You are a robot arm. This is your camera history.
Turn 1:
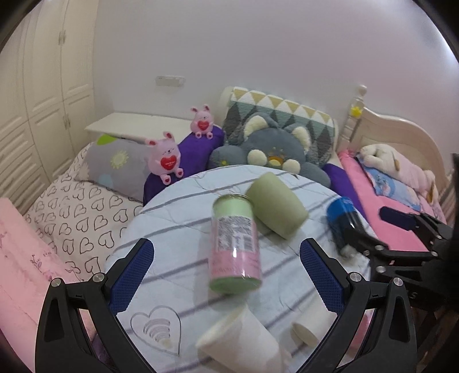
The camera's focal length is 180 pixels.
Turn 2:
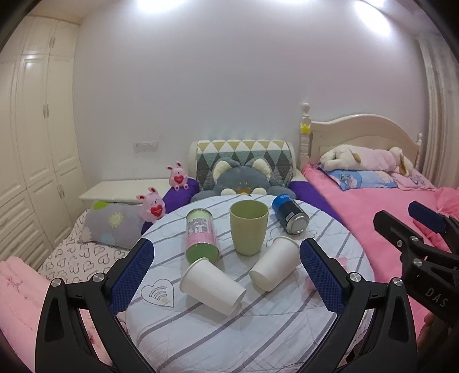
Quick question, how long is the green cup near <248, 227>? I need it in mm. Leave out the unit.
120
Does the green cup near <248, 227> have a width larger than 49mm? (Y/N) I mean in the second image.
Y
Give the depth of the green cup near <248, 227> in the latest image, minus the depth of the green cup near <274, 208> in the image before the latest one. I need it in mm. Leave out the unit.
49
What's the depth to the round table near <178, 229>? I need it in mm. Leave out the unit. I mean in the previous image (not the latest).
271
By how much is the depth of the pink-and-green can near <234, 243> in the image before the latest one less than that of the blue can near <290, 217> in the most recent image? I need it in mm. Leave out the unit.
199
